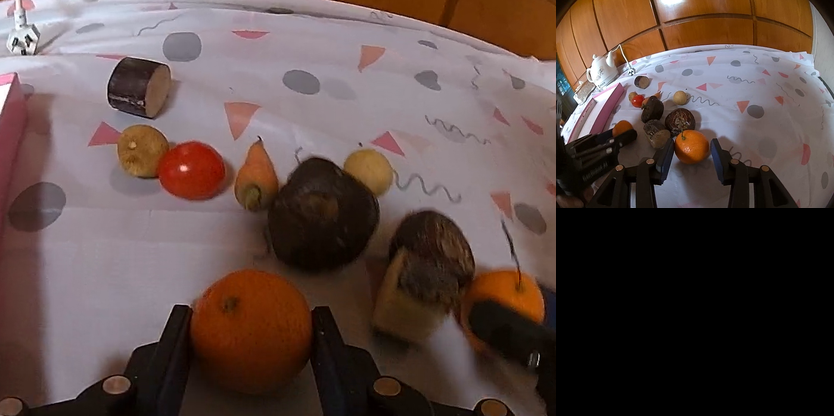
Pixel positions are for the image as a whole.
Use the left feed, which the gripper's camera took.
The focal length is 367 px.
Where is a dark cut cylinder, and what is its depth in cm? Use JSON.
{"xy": [138, 87], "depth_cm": 19.3}
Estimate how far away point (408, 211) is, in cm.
18.8
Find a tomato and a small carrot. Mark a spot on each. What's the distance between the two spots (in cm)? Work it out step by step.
Tomato: at (191, 169), depth ≈ 16.2 cm
Small carrot: at (255, 179), depth ≈ 16.3 cm
Difference in the image plane ≈ 2.9 cm
Depth difference = 16.3 - 16.2 = 0.1 cm
Total distance = √(difference in the image plane² + depth difference²) = √(2.9² + 0.1²) = 2.9 cm
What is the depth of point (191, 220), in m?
0.163
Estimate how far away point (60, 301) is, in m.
0.124
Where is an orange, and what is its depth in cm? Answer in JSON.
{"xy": [251, 330], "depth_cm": 9.8}
